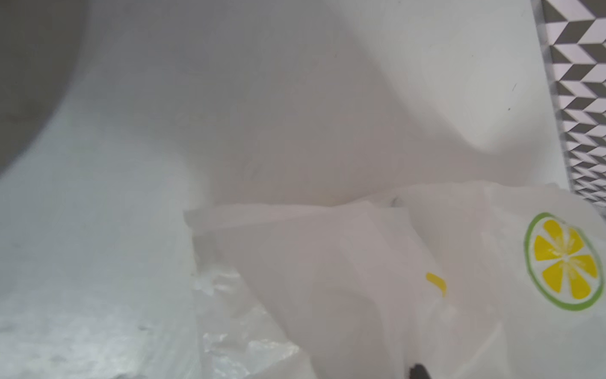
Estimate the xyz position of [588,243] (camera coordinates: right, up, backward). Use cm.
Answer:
(19.1, -3.2, -15.2)

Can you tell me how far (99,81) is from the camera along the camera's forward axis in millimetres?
103

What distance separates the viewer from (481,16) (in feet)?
0.567

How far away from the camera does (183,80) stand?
0.369 feet

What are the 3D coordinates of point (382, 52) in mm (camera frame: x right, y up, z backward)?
(43, 66, -147)

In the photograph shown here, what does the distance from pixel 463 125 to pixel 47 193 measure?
0.705 feet

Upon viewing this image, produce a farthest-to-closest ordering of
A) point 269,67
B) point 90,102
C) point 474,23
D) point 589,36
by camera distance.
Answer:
point 589,36
point 474,23
point 269,67
point 90,102

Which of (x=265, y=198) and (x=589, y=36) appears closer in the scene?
(x=265, y=198)

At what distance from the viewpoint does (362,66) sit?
0.144m

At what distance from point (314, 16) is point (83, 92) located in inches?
3.25

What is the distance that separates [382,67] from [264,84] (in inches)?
2.56

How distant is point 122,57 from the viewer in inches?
4.09

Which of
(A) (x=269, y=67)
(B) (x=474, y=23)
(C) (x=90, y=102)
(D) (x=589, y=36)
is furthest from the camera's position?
(D) (x=589, y=36)

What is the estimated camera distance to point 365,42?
14.1 centimetres

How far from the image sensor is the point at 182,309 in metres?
0.133

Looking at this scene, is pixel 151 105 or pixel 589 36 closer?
pixel 151 105

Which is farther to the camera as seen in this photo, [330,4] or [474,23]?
[474,23]

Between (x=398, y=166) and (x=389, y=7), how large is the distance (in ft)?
0.257

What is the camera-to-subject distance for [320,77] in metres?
0.135

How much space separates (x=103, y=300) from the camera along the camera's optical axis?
0.394 feet

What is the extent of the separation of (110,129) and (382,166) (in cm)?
12.1

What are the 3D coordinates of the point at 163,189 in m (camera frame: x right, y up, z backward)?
(-0.048, -0.001, -0.119)

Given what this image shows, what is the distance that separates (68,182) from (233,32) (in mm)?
69
